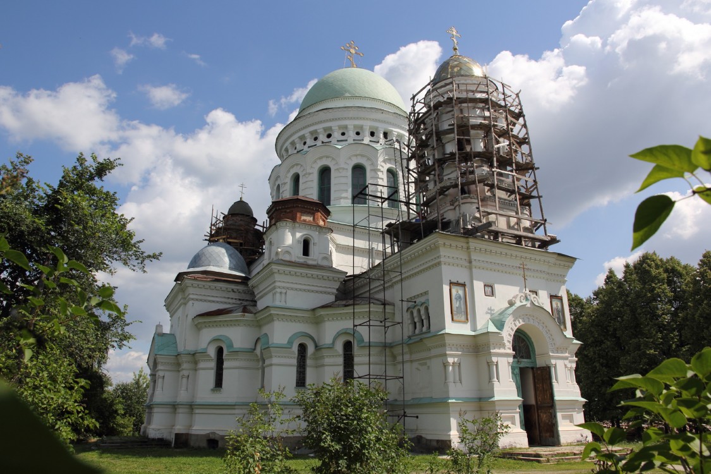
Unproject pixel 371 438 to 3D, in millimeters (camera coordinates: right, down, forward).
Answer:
(207, 2644, 6758)

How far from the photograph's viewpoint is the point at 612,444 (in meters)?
2.02

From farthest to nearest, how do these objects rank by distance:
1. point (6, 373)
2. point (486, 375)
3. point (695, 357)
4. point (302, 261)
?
1. point (302, 261)
2. point (486, 375)
3. point (6, 373)
4. point (695, 357)

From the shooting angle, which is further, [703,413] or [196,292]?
[196,292]

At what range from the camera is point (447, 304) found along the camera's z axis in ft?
47.4

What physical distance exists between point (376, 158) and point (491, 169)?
702cm

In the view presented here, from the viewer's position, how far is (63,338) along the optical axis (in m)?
13.4

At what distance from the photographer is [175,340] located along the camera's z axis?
67.3 ft

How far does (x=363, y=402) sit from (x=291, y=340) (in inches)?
389

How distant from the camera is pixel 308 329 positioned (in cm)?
1714

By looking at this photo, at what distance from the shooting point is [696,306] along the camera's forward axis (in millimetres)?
19078

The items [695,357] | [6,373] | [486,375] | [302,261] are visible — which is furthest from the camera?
[302,261]

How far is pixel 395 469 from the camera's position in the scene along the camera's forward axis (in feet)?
22.3

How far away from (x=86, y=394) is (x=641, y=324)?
76.8ft

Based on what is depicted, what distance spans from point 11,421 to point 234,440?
6726 mm

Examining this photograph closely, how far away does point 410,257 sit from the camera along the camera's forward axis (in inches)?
628

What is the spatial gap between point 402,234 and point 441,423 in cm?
706

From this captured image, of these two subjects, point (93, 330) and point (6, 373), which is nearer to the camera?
point (6, 373)

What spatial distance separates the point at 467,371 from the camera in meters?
14.2

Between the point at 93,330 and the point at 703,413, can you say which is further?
the point at 93,330

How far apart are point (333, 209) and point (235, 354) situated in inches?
290

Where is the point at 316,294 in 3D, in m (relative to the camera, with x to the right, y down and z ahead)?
(-1.35, 2.03, 18.11)

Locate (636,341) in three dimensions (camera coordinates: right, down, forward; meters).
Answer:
(11.12, 4.15, 20.45)
